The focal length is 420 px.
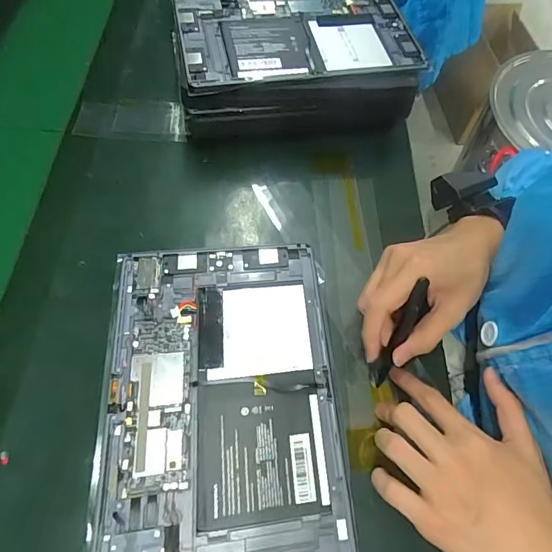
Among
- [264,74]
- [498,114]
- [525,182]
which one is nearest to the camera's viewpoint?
[525,182]

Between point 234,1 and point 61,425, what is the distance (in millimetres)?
458

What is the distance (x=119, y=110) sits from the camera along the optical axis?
0.492 meters

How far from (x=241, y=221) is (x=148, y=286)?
4.49 inches

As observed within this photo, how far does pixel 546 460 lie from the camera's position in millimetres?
297

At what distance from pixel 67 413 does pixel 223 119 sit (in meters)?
0.297

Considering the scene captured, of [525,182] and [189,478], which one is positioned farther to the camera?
[525,182]

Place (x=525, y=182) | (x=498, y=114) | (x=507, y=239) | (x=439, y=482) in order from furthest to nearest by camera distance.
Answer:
(x=498, y=114) → (x=525, y=182) → (x=507, y=239) → (x=439, y=482)

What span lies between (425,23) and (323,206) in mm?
826

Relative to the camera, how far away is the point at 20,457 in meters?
0.346

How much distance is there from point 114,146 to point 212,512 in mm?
375

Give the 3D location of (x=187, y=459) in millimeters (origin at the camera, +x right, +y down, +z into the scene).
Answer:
(-61, 128, 320)

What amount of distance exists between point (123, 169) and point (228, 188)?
116 millimetres

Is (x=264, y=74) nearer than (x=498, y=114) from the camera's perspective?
Yes

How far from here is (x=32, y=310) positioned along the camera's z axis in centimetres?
39.1

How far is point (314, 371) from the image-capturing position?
0.344 metres

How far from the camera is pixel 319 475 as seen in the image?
315 millimetres

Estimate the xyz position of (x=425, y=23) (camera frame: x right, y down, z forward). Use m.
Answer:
(0.371, -0.629, 0.967)

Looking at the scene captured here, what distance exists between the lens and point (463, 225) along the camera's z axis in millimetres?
368

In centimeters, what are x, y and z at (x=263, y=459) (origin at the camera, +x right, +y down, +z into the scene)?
(-0.8, 13.0, 32.0)

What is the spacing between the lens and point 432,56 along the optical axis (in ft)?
3.541

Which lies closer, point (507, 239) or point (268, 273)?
point (507, 239)

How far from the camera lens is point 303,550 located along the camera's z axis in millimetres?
297
